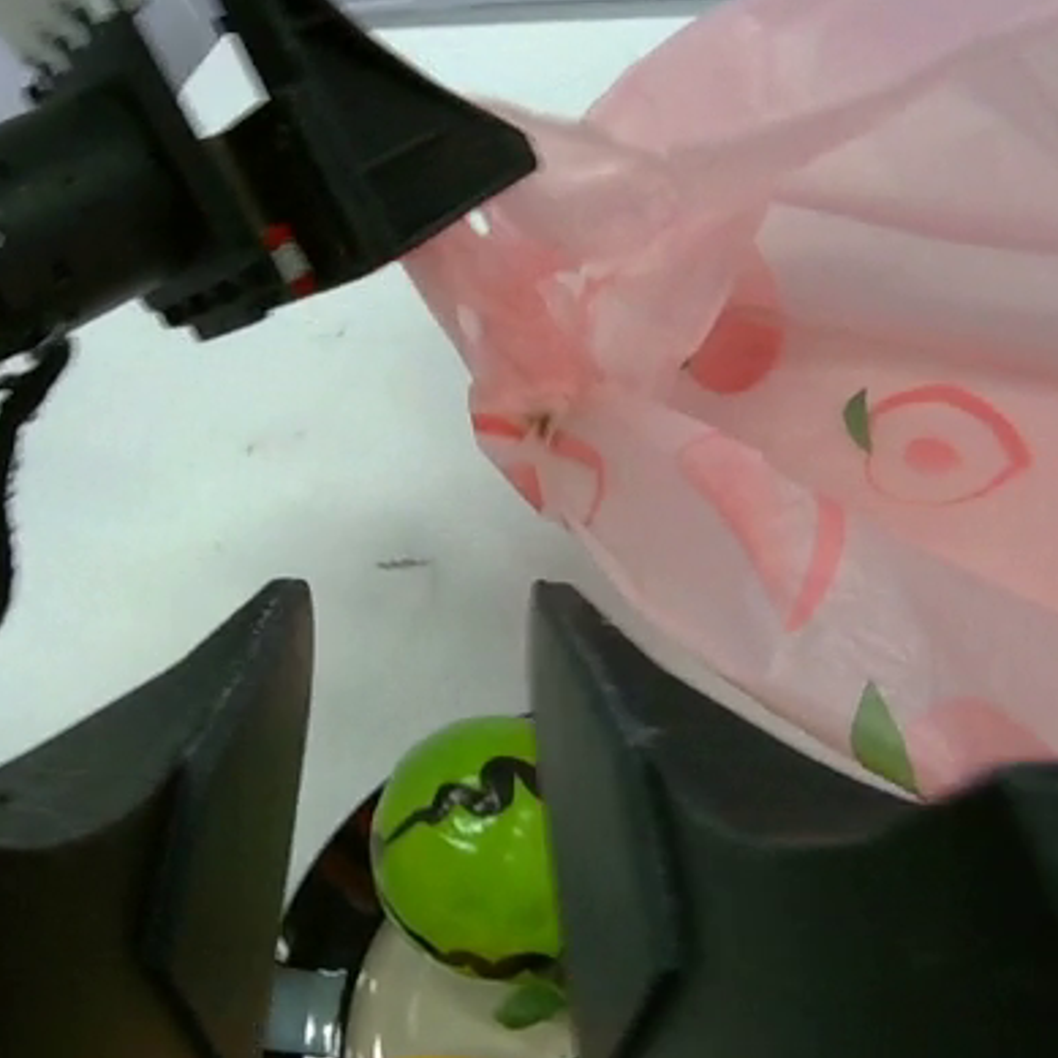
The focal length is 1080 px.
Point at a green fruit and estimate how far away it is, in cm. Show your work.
Location: (461, 825)
Opposite edges: (445, 731), (476, 974)
Size in the image = sqrt((476 - 445)**2 + (974 - 731)**2) = 245 px
Actual size ~ 7.2 cm
Depth = focal length * actual size / size in the image = 1080 * 7.2 / 245 = 31.7 cm
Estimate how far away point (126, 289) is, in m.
0.286
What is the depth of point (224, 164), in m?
0.276
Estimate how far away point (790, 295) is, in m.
0.484
